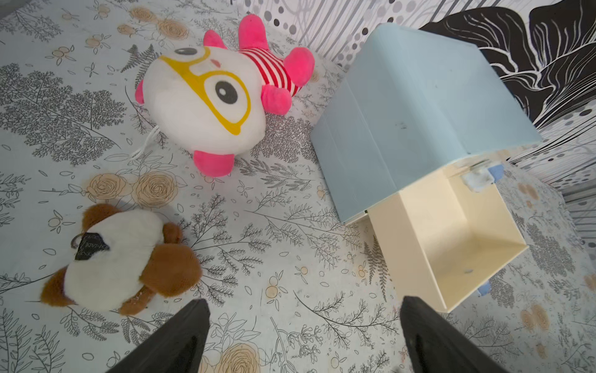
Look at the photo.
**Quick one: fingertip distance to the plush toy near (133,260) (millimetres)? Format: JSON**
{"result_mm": 147}

